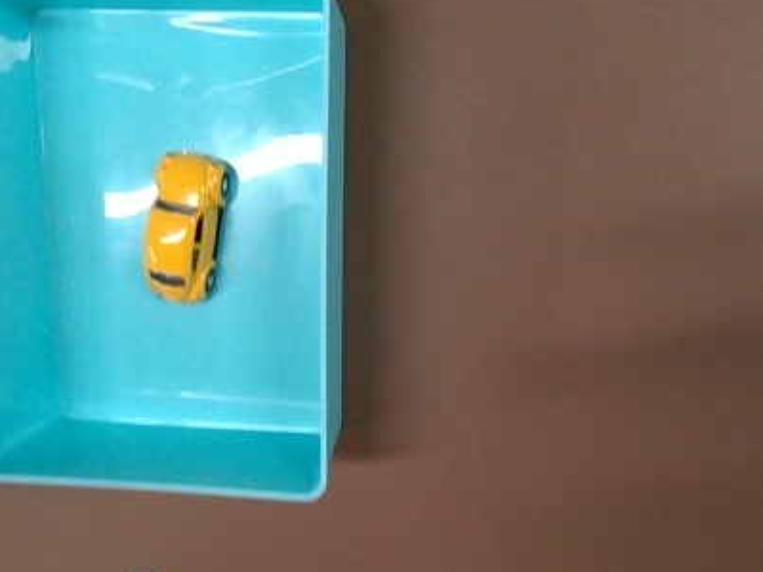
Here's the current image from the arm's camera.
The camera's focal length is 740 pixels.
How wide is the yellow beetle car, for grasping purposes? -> Roughly 48mm
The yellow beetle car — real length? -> Roughly 101mm
